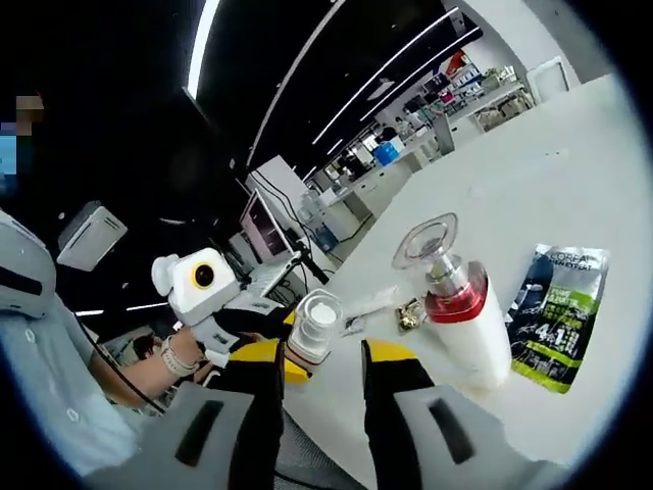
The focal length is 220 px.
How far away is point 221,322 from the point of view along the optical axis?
7.91 inches

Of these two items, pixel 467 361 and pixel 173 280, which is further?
pixel 173 280

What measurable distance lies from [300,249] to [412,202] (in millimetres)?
449

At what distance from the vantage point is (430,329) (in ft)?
0.791

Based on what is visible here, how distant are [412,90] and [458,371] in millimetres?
6079

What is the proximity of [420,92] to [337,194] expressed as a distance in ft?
11.688

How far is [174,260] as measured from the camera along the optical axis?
0.660ft

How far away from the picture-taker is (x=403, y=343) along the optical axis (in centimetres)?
25.7

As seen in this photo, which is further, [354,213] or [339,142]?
[339,142]

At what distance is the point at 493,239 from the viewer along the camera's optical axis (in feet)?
0.866

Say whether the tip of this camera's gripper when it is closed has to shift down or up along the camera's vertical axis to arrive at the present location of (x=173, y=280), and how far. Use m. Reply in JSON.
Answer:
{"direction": "up", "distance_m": 0.020}

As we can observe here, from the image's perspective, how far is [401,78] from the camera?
13.672ft

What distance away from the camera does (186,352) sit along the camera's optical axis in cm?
21.9

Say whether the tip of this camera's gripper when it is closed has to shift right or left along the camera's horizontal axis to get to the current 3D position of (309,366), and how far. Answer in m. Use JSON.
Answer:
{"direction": "left", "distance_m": 0.021}

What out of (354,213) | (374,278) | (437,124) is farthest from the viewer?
(354,213)

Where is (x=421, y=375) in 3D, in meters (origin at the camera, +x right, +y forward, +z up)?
(0.041, 0.071, -0.055)

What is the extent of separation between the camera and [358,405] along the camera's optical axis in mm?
211

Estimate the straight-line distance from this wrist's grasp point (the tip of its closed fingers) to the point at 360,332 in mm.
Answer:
246

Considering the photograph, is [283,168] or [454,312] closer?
[454,312]

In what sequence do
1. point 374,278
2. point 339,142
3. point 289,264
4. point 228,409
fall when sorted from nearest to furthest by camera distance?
point 228,409 < point 374,278 < point 289,264 < point 339,142

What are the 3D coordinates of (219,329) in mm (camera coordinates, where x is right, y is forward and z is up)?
(-99, 176, -80)

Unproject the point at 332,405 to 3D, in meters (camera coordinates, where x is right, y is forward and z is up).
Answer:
(0.011, 0.236, -0.223)

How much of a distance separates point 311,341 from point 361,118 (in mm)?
6026

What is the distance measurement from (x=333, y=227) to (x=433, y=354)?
382.0 cm

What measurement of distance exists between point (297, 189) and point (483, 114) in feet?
14.300

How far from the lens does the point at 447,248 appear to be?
88mm

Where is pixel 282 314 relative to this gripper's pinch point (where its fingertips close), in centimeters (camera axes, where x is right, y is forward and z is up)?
(-5.1, 6.2, -1.0)
